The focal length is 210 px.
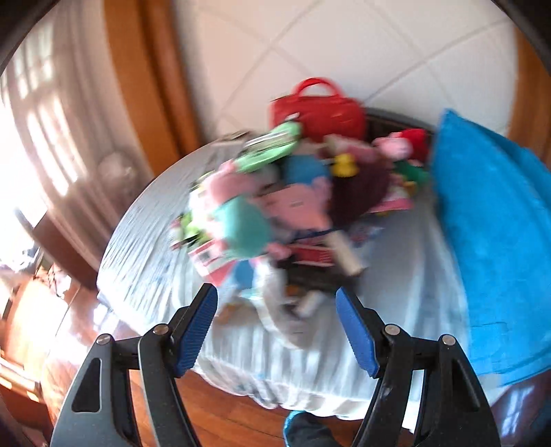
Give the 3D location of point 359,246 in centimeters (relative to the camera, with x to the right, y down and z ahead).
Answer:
(18.8, 3.5, 44.1)

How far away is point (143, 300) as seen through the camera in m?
0.391

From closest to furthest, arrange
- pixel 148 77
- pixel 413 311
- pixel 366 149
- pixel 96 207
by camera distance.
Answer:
pixel 413 311
pixel 366 149
pixel 148 77
pixel 96 207

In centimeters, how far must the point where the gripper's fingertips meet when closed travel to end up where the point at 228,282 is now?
26.2

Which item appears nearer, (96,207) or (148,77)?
(148,77)

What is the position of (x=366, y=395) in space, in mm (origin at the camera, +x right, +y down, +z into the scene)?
(154, 272, 245)

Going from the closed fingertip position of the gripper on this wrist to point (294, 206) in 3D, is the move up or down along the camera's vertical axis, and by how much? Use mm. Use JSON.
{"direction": "up", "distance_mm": 79}

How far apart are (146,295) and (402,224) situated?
648 mm

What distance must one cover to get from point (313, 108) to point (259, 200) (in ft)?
1.200

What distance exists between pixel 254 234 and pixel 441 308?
42.1 centimetres

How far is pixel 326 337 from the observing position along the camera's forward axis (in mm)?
330

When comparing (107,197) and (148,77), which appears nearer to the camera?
(148,77)

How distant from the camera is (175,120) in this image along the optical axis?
86.3cm

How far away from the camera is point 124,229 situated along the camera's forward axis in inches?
21.12

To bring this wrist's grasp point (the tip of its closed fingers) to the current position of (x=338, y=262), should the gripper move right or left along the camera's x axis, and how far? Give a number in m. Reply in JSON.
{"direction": "right", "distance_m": 0.124}

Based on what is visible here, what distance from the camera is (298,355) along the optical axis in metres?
0.310

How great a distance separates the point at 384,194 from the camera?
15.61 inches

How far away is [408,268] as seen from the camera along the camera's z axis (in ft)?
1.315

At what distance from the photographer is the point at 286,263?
0.366 metres

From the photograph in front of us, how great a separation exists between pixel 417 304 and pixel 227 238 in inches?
15.36

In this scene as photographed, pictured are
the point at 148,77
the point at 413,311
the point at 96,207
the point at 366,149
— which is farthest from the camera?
the point at 96,207

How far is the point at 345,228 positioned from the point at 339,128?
0.300 metres

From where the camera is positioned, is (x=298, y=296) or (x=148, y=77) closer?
(x=298, y=296)

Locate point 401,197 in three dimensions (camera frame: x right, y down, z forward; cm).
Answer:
(28.4, -7.5, 40.7)

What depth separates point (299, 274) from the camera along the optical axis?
1.204ft

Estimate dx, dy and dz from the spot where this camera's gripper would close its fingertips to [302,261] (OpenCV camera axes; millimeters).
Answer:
(52, 20, 247)
